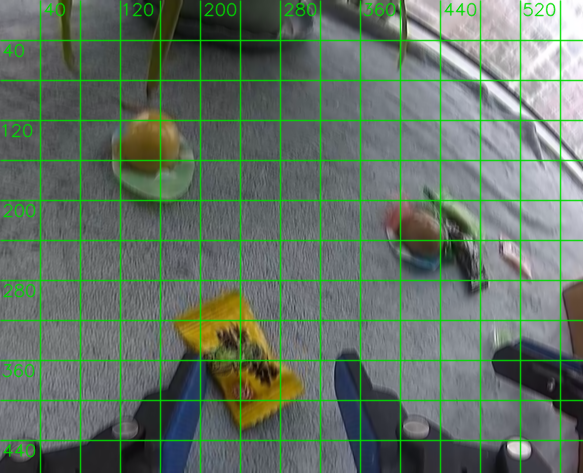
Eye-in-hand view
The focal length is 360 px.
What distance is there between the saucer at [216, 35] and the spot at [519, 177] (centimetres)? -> 34.4 centimeters
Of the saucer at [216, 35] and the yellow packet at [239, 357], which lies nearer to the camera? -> The yellow packet
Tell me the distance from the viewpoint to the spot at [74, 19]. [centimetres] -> 18.0 centimeters
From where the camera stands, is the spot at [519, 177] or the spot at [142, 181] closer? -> The spot at [142, 181]
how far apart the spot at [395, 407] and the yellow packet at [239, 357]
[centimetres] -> 6.0 centimeters
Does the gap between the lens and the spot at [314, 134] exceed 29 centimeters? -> No
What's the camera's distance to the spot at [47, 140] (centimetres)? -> 13.5 centimeters
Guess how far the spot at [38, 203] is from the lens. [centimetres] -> 12.1 centimeters
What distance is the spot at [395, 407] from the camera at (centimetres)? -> 8.3 centimeters
